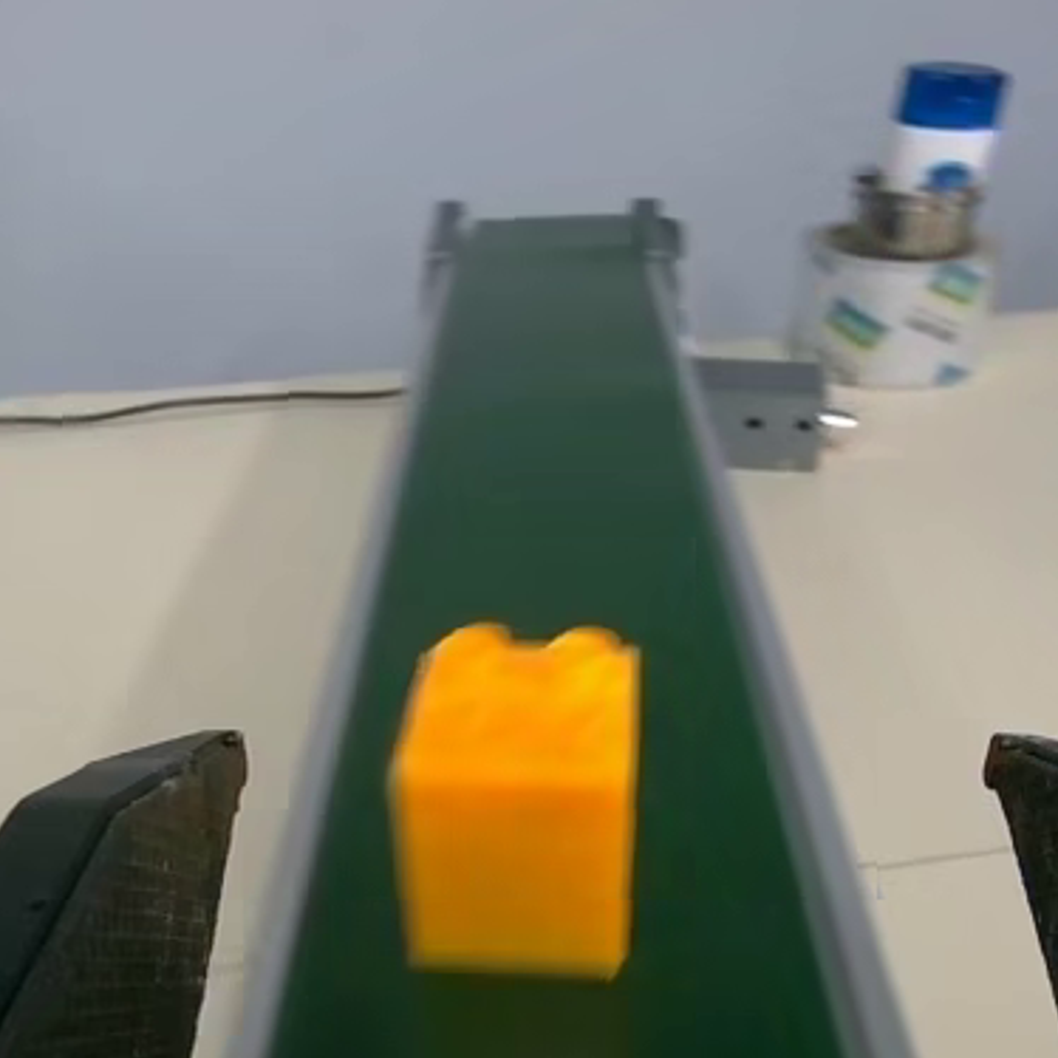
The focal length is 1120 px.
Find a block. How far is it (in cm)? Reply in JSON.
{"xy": [519, 799], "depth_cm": 14.6}
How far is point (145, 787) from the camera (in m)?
0.083
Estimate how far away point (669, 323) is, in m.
0.420
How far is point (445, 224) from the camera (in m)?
0.544
